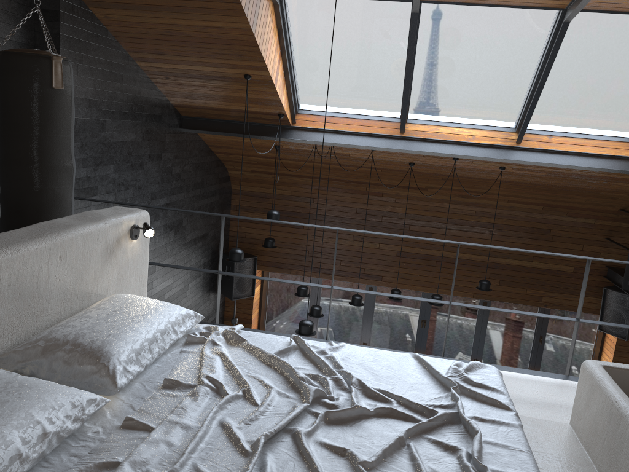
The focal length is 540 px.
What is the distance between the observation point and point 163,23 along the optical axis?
15.2 feet

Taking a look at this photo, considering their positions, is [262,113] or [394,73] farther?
[262,113]

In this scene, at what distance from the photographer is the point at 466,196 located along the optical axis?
26.9 feet

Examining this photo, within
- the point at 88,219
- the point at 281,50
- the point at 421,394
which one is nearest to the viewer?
the point at 421,394

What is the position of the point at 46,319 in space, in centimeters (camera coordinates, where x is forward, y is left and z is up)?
(230, 113, -36)

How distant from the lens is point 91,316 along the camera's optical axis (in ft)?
7.48

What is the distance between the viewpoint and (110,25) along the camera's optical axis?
4806 millimetres

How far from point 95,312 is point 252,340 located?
72 centimetres

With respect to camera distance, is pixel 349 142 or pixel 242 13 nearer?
pixel 242 13

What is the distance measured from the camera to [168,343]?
94.1 inches

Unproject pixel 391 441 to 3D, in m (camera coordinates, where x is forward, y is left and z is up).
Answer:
(1.80, -0.25, -0.68)

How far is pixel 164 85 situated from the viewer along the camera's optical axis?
19.4ft

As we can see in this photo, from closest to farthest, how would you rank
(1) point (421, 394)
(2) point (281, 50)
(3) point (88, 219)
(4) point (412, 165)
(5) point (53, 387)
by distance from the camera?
(5) point (53, 387) → (1) point (421, 394) → (3) point (88, 219) → (2) point (281, 50) → (4) point (412, 165)

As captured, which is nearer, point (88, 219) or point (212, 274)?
point (88, 219)

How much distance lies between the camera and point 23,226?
11.0 ft

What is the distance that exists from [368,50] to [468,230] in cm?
390

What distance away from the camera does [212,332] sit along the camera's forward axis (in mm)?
2574

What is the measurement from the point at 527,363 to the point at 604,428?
7.22m

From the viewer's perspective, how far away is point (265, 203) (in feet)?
29.6

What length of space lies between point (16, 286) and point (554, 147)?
5690 millimetres

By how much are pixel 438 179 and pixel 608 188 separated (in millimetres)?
2169

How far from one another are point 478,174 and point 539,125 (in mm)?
1230

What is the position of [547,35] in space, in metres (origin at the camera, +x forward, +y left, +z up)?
(5.15, -2.20, 1.88)
